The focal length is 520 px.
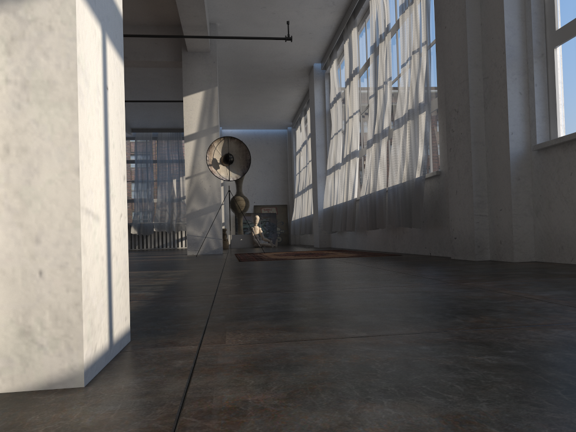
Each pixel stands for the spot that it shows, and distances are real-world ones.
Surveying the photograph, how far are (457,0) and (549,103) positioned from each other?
1273 millimetres

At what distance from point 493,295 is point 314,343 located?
1.01 metres

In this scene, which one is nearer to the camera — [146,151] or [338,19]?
[338,19]

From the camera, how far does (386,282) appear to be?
2.59m

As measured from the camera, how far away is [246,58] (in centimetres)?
1088

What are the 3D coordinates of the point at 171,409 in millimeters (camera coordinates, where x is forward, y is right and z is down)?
(747, -166, 276)

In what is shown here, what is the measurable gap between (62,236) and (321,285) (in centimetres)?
175

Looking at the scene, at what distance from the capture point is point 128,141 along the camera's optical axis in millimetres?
17588

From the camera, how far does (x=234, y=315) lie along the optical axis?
1641mm

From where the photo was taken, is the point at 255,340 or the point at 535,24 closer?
the point at 255,340

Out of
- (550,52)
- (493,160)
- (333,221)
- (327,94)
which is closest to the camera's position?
(550,52)

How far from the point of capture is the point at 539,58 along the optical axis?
3843 mm

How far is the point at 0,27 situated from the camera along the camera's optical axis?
0.90 m

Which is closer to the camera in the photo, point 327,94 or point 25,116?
point 25,116

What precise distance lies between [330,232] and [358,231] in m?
1.51

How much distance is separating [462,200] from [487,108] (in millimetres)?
795

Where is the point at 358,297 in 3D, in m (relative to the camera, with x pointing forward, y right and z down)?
(2.00, 0.27, 0.31)

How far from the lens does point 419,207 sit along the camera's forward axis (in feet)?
17.1

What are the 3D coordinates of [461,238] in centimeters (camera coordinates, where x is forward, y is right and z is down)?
(445, 150, 19)

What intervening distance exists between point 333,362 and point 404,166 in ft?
15.9

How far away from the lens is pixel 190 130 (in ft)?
29.5

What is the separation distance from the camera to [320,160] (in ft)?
37.1

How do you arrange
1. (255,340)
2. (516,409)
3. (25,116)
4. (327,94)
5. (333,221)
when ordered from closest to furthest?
1. (516,409)
2. (25,116)
3. (255,340)
4. (333,221)
5. (327,94)
